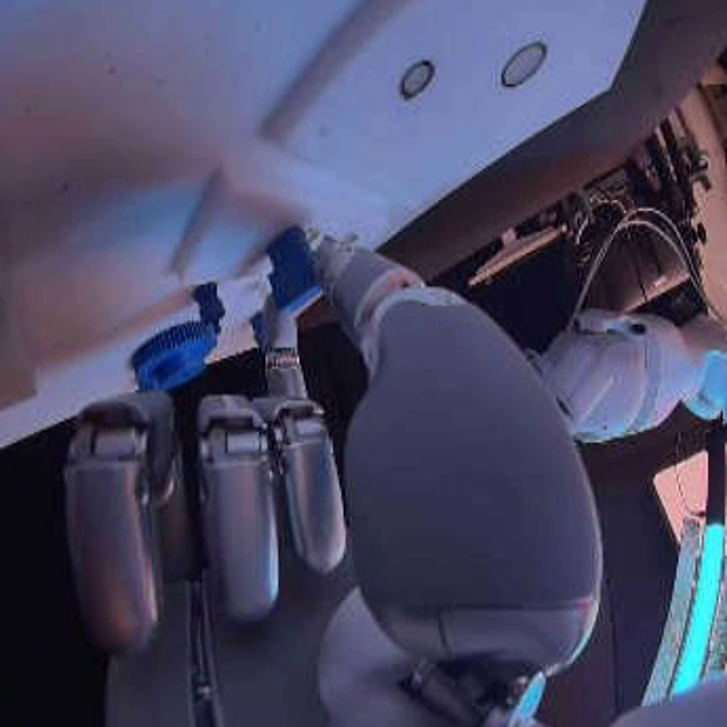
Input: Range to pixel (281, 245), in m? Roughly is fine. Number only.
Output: 0.12
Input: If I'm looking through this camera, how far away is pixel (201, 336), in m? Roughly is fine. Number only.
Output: 0.16
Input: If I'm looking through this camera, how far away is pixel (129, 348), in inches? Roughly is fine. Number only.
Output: 5
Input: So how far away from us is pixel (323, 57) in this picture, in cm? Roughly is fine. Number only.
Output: 6
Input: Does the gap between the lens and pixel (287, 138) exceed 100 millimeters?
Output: No
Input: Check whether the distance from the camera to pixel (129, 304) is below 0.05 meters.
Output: No
